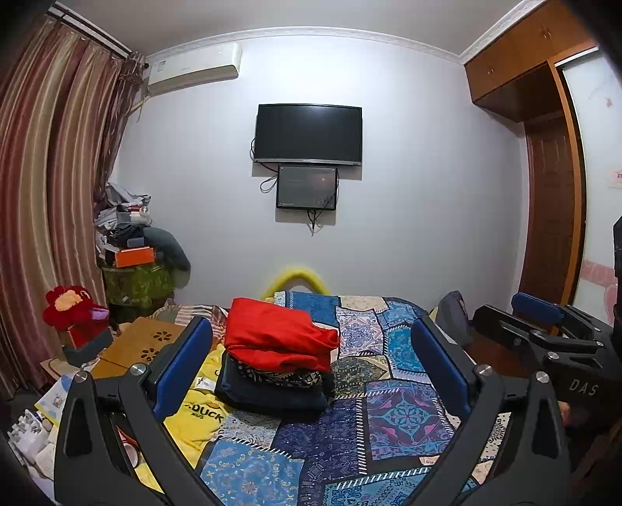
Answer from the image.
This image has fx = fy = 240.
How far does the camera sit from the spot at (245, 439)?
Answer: 14.0 in
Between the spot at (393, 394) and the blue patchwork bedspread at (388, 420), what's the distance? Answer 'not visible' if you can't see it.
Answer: 3.3 in
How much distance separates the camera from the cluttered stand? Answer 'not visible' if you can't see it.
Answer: 45.9 in
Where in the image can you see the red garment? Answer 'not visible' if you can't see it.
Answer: (278, 337)
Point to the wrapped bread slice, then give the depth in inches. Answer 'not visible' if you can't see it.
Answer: not visible
